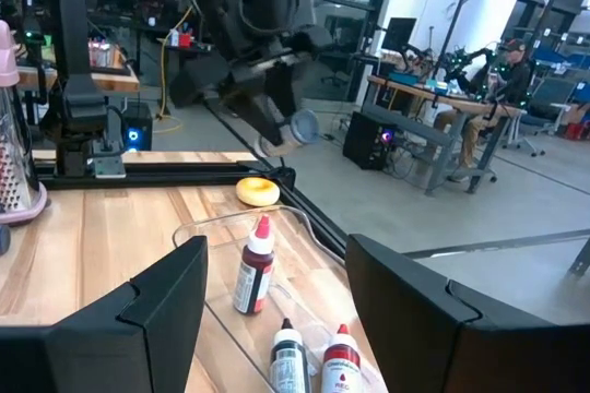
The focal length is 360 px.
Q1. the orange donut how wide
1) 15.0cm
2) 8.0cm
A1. 2

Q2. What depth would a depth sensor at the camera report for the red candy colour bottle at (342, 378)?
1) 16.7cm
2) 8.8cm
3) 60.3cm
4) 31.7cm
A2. 4

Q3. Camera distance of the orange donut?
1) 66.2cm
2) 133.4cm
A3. 1

